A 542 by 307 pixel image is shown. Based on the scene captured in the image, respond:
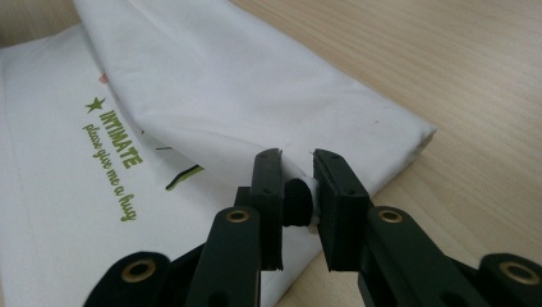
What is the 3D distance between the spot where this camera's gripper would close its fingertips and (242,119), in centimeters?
7.8

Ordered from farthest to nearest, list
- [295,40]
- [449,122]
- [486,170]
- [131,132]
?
1. [295,40]
2. [131,132]
3. [449,122]
4. [486,170]

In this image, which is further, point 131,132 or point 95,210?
point 131,132

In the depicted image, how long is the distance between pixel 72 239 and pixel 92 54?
18.4cm

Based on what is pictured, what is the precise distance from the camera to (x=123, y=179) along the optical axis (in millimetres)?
176

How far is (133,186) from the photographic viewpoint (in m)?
0.17

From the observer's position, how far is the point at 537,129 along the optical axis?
0.536 feet

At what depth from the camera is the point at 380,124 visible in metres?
0.17

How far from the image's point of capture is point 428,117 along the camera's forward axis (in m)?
0.18

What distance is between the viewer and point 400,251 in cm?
5.8

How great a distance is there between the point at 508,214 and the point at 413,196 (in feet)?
0.15

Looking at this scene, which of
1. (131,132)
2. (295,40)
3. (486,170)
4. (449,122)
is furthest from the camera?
(295,40)

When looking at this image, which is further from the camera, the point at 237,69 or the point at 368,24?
the point at 368,24

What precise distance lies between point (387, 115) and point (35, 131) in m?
0.26

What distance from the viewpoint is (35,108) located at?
0.745 ft

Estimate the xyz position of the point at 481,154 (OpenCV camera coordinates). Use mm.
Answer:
(121, 0, 159)

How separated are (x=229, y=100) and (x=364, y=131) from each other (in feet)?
0.30

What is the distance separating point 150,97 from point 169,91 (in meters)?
0.01

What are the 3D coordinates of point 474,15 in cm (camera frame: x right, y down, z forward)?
(17.0, -11.4, 22.9)

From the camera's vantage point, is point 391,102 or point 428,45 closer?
point 391,102

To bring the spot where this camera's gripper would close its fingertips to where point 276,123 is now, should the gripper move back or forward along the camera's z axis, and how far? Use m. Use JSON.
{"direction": "forward", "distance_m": 0.063}

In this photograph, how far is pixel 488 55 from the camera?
0.663 ft

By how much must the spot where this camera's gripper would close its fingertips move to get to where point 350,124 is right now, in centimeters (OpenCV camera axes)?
(4.0, -2.4, 5.8)

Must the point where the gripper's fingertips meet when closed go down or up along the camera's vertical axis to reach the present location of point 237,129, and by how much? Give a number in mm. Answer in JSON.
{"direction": "up", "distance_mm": 21}

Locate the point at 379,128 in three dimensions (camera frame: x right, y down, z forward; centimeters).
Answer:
(6.5, -1.5, 16.7)

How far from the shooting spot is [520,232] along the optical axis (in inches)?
5.27

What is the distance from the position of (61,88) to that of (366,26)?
0.876 feet
